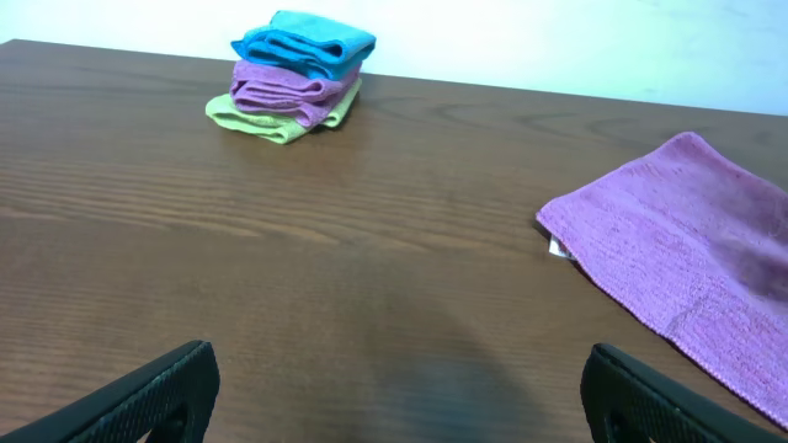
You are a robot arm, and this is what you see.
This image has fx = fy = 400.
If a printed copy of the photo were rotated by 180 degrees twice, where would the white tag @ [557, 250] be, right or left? right
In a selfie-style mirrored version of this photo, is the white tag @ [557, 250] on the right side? no
